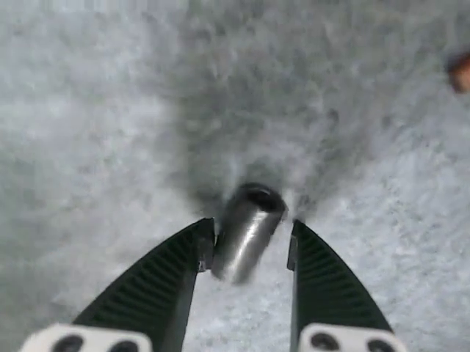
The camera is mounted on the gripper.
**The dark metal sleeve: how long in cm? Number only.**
3.8

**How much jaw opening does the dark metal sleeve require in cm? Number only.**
1.9

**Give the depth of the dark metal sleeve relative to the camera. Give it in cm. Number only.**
11.2

